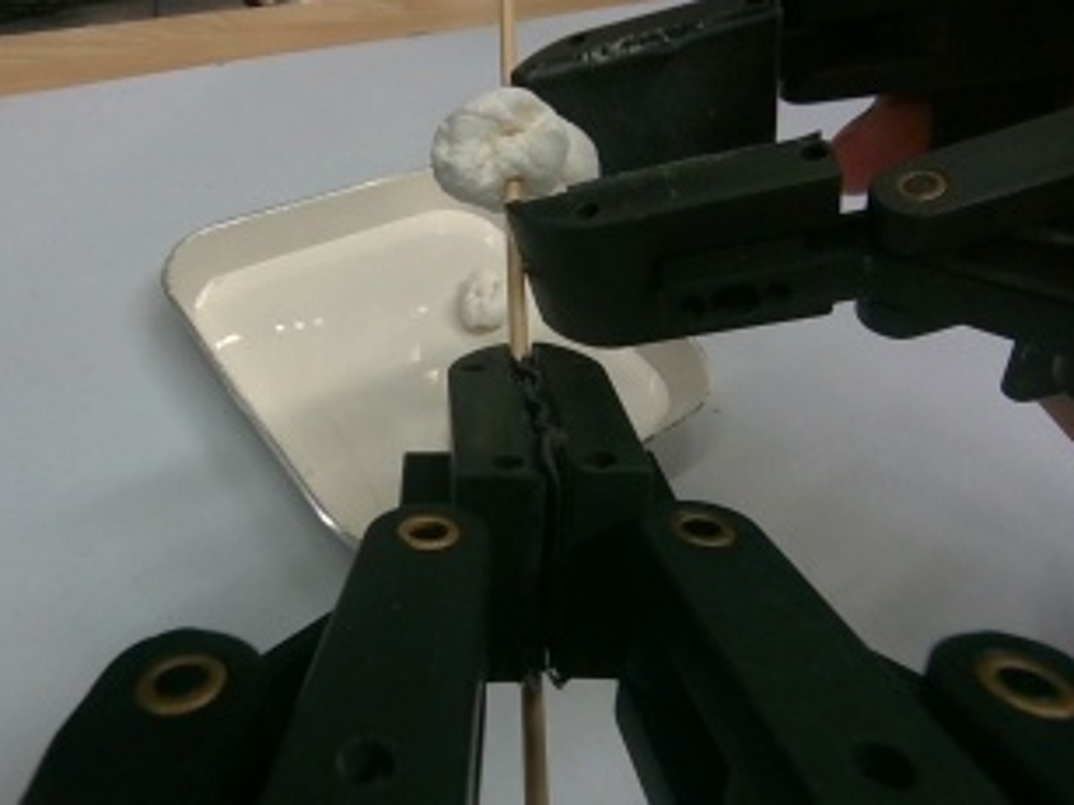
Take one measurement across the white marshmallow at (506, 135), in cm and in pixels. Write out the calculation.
Real span ≈ 1.4 cm
Edges: (492, 93), (521, 179)
Apparent span = √((521 − 492)² + (179 − 93)²) = 91 px
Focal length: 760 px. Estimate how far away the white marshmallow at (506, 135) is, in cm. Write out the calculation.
Depth = focal length × real span / apparent span = 760 × 1.4 / 91 = 11.7 cm
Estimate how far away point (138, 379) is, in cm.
24.3
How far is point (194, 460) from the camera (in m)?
0.23
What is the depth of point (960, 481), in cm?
27.3
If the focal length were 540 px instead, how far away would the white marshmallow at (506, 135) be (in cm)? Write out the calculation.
Depth = focal length × real span / apparent span = 540 × 1.4 / 91 = 8.3 cm
